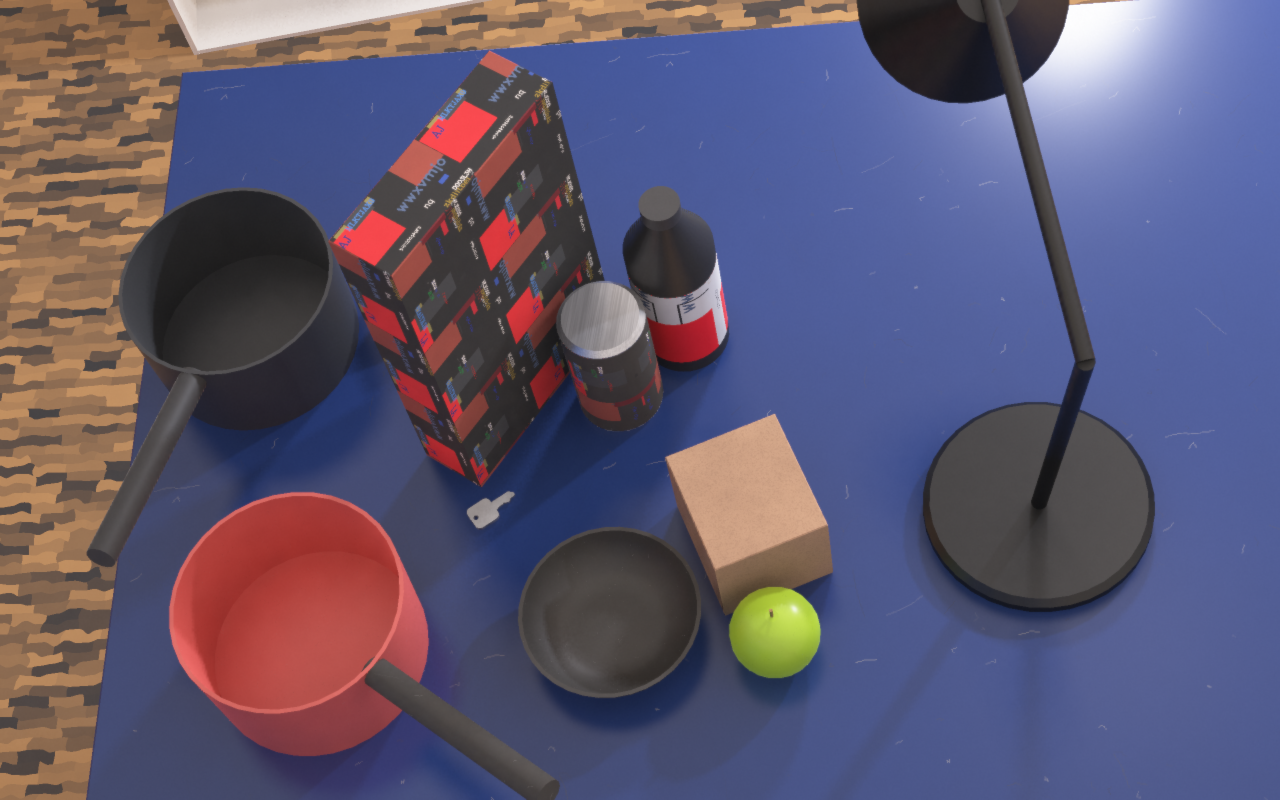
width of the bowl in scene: 0.13 meters.
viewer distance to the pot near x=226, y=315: 1.75 meters.
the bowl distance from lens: 1.58 meters.
